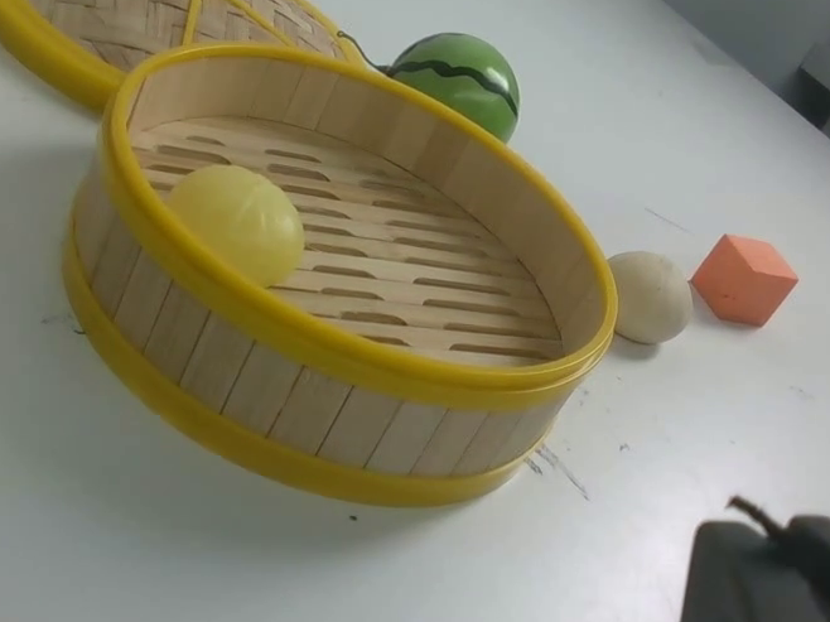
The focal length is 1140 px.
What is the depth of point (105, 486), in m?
0.381
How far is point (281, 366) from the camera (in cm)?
38.3
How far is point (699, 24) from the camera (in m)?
1.204
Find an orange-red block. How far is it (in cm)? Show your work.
Location: (744, 280)
Endpoints: (715, 315), (771, 245)
Span in the image = √((771 - 715)² + (315 - 245)²) = 90 px
Real span ≈ 5.3 cm
Depth = focal length · real span / span in the image = 1140 · 5.3 / 90 = 67.1 cm
